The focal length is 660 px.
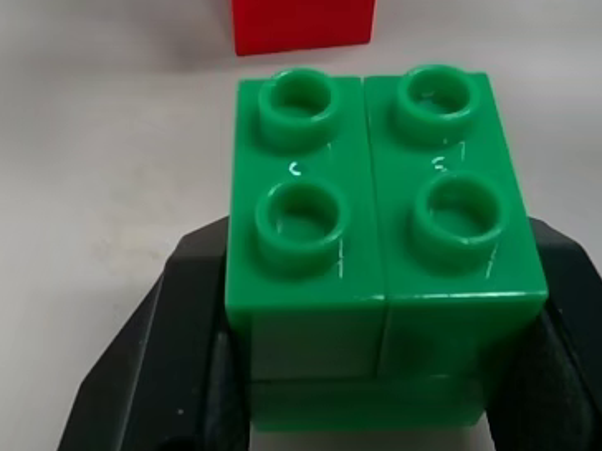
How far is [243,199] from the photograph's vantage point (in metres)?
0.075

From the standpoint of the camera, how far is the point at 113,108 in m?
0.131

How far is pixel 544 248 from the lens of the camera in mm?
80

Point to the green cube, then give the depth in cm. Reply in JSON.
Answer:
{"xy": [387, 223], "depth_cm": 7.2}

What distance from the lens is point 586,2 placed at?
156 mm

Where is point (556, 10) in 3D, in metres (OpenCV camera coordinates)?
(0.061, -0.052, 0.154)

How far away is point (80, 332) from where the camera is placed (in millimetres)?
101

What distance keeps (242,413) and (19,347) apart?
0.041m

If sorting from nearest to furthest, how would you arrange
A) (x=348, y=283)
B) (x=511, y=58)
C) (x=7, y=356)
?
1. (x=348, y=283)
2. (x=7, y=356)
3. (x=511, y=58)

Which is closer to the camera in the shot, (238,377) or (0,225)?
(238,377)

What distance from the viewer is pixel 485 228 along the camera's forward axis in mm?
72

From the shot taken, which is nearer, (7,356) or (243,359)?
(243,359)

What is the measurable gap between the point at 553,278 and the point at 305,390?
0.033 meters

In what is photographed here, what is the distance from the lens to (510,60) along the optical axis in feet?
0.469

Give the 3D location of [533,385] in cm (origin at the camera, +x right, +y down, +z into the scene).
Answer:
(2.6, 1.8, 7.3)

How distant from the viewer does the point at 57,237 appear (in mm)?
113

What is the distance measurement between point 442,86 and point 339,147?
0.016 m
